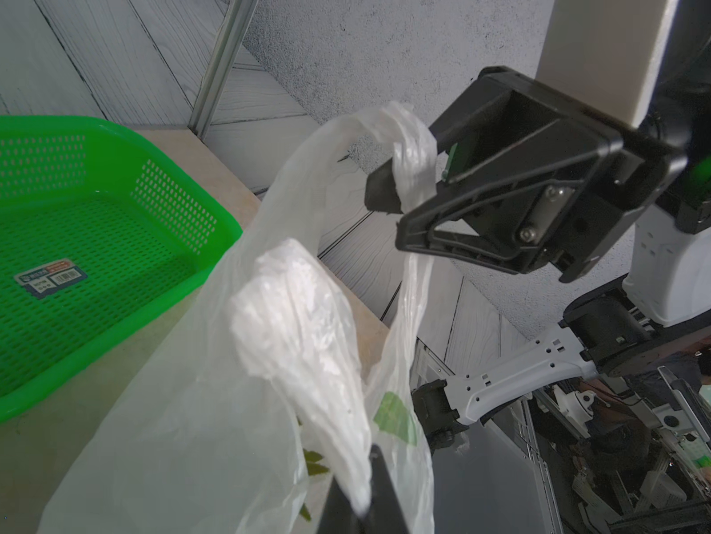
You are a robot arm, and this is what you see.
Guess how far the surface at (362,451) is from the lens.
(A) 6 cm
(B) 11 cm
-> A
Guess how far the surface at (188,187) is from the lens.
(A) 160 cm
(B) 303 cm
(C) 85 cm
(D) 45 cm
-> D
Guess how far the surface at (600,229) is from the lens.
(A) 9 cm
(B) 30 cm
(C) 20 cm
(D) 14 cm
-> D
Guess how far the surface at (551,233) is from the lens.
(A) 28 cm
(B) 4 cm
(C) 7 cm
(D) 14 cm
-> D
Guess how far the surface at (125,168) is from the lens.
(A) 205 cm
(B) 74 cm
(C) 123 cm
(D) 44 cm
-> D
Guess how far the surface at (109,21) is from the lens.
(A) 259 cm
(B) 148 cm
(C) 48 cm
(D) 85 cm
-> C
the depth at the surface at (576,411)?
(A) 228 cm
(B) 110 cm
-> B
